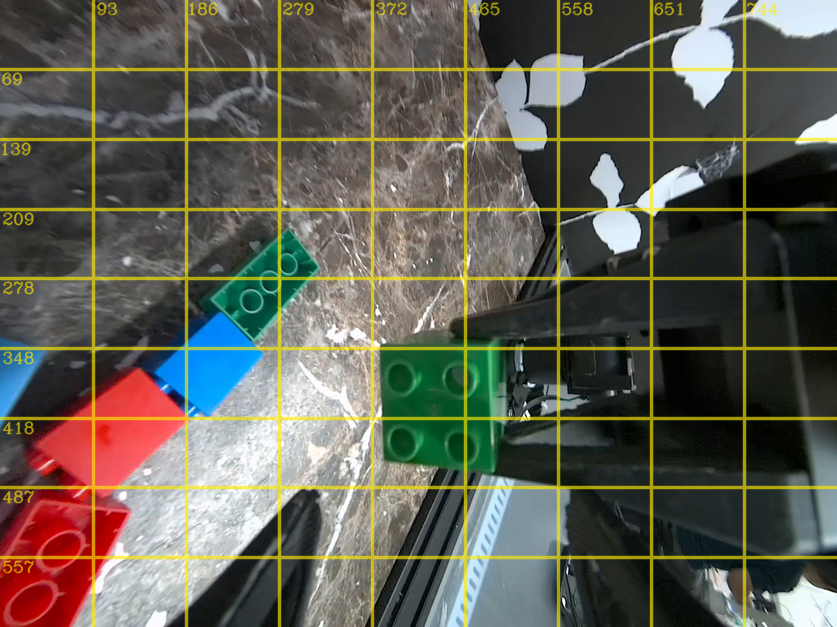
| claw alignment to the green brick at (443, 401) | Right: 0.1 centimeters, then up: 2.5 centimeters. |
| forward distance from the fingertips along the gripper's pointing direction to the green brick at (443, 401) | 0.9 centimeters. |
